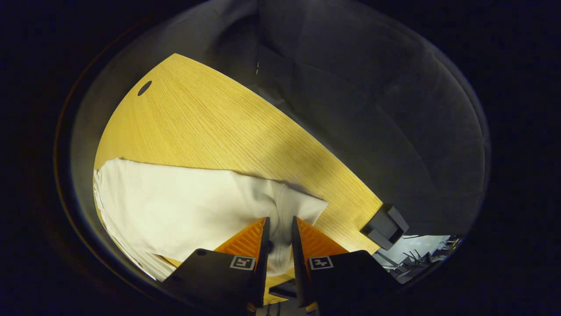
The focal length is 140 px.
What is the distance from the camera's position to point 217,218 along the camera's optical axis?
5.55 inches

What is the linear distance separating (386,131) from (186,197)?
1.664 ft

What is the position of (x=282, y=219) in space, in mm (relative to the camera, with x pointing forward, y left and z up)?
(137, -1, -68)

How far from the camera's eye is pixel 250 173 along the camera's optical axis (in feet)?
0.510

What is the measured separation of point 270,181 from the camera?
0.151 m

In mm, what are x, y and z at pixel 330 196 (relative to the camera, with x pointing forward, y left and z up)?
(150, -57, -46)

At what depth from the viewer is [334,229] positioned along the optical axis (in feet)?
0.479

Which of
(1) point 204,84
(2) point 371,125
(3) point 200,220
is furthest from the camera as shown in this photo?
(2) point 371,125

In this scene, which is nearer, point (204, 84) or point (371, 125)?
point (204, 84)

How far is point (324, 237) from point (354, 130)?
415mm

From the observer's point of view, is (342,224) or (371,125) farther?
(371,125)

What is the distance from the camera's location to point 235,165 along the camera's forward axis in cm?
15.8

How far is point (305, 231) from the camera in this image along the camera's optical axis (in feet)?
0.365

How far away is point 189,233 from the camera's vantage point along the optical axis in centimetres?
13.3

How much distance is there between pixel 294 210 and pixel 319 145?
0.087 m

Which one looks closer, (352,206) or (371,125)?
(352,206)

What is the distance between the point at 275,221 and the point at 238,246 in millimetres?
61

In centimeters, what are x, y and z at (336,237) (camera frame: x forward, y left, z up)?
(14.4, -6.9, -10.8)

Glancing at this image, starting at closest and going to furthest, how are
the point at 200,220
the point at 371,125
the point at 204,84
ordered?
the point at 200,220
the point at 204,84
the point at 371,125

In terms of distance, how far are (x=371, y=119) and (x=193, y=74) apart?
47.9 cm

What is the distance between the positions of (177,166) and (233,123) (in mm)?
105

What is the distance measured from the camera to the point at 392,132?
1.049 ft

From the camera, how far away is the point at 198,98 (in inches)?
6.78
